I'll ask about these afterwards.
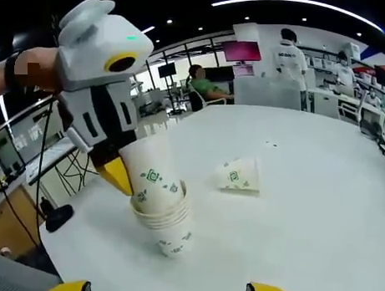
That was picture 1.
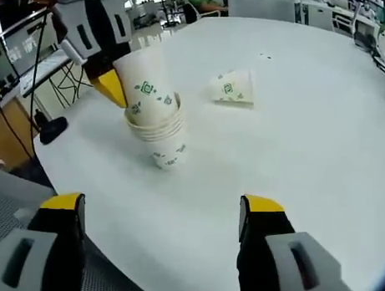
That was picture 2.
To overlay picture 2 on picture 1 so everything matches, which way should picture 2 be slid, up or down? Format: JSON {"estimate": "down"}
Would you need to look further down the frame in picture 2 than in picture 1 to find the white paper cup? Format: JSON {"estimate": "no"}
